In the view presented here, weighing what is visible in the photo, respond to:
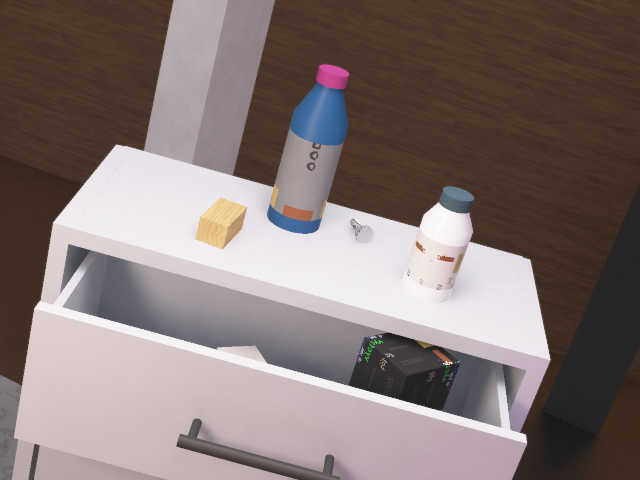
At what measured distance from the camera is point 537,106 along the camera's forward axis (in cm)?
362.0

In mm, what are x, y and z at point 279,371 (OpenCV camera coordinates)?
(-33, 108, 855)

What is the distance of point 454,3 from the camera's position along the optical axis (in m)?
3.558

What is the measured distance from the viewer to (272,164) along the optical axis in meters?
3.951

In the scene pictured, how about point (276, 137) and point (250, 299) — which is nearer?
point (250, 299)

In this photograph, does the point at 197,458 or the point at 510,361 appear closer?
the point at 197,458

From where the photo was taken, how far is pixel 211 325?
1.087 metres

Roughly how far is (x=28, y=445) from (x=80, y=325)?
10.27 inches

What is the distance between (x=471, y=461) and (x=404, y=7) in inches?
114.77

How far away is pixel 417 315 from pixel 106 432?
29.8cm

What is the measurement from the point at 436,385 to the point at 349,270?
0.141m

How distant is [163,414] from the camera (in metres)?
0.879

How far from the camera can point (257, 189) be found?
1.121 metres

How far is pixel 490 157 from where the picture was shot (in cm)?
373.0

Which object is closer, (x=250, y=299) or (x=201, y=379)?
(x=201, y=379)

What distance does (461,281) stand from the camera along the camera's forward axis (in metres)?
1.049

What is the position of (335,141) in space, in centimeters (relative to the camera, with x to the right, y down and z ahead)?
(1.5, -9.6, 101.3)
